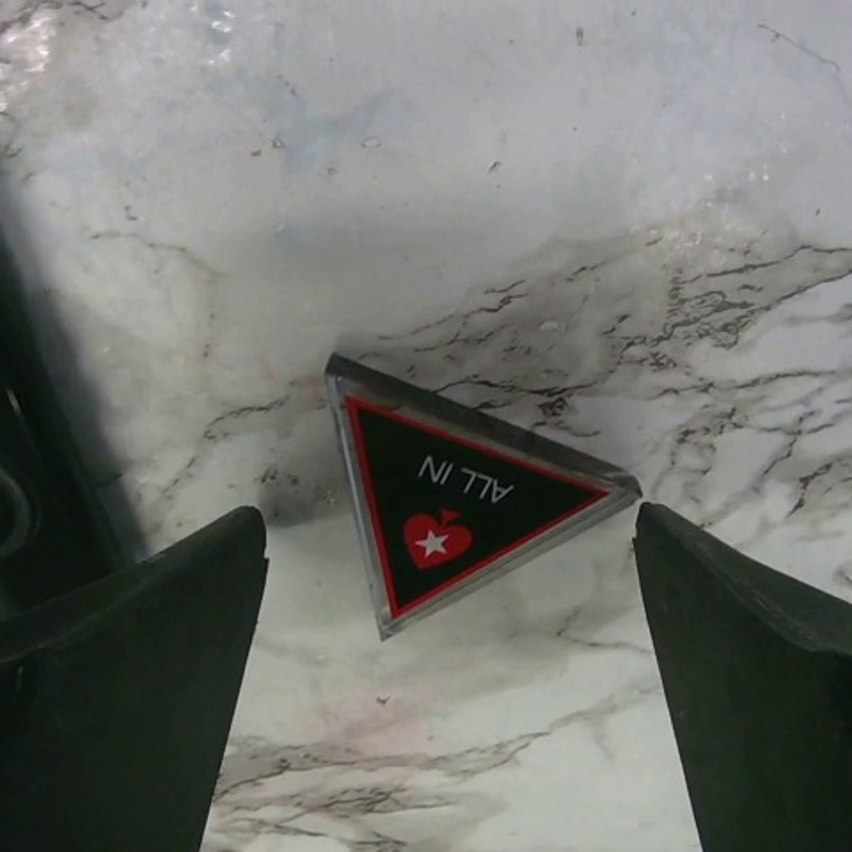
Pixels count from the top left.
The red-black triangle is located 0.004 m from the end effector's fingertips.
